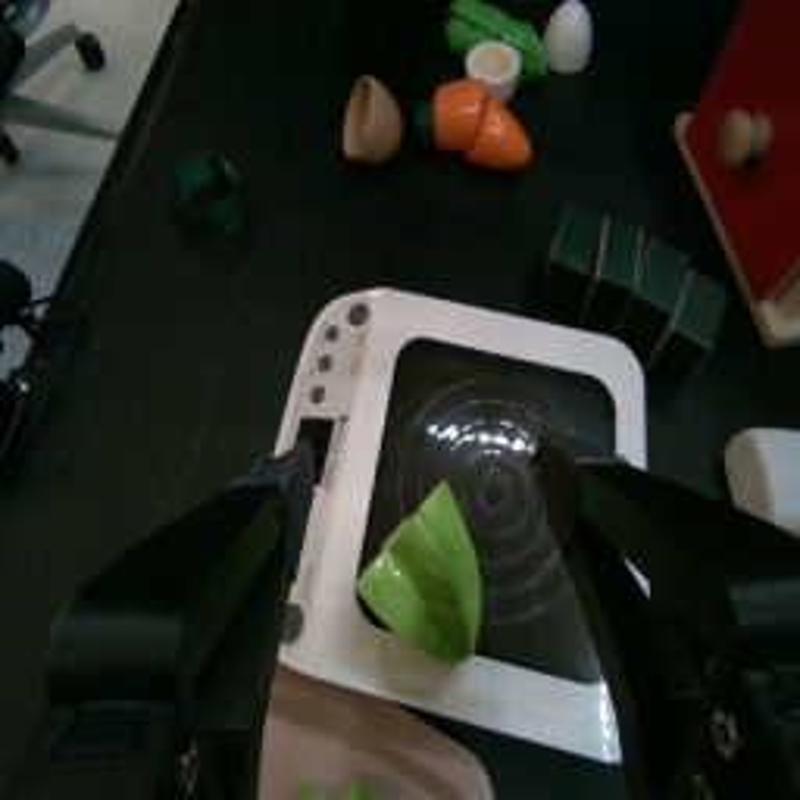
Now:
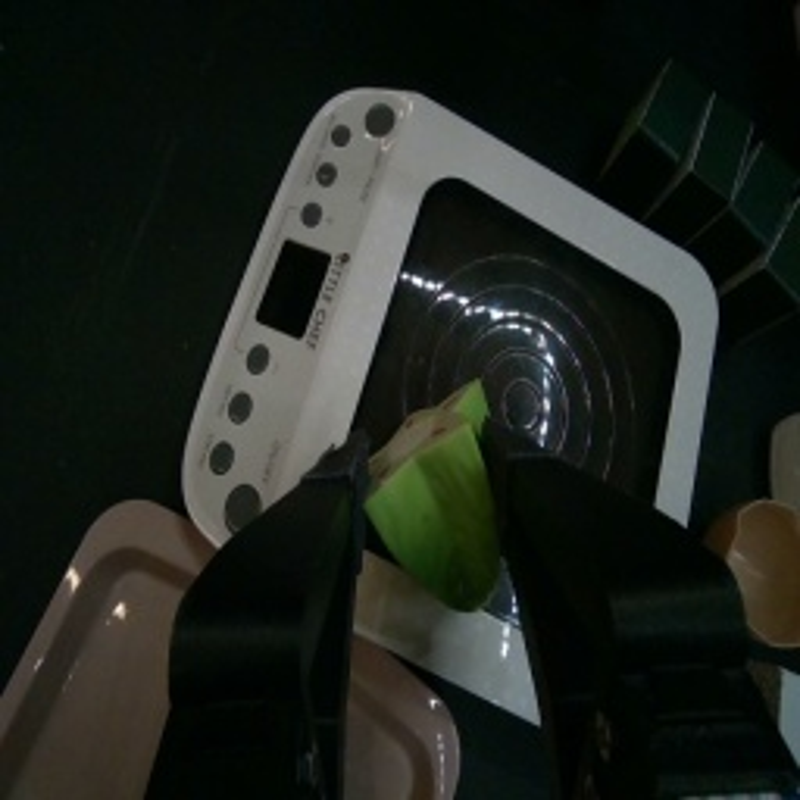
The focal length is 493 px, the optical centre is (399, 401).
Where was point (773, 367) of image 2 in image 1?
[720, 403]
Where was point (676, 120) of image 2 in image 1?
[579, 244]
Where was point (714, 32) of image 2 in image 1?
[619, 162]
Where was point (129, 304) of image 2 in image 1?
[199, 492]
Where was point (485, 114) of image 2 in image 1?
[445, 279]
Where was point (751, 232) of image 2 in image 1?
[655, 307]
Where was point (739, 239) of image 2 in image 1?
[648, 314]
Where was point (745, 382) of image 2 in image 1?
[697, 422]
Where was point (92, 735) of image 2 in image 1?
out of view
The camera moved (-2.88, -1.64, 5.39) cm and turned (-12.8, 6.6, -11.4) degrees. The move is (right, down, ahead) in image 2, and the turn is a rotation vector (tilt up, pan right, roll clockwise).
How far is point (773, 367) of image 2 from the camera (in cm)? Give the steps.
Match in image 1: (720, 403)
Lens distortion: small
With the camera's turn undone = (720, 403) rotated by (12.8, -6.6, 11.4) degrees = (652, 351)
Shift in x = 652 - 773 = -121 px
Pixels from centre = 652 - 399 = 253 px
Depth = (focal length * move right - pixels from centre * move ahead) / shift = (493 * (-2.88) - 253 * 5.39) / (-121) = (-1419.84 - 1363.67) / (-121) = -2783.51 / (-121) = 23.0 cm
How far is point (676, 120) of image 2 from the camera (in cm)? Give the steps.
Match in image 1: (579, 244)
Lens distortion: small, but non-square pixels can throw off triangulation
Depth by eye ~ 19.2 cm
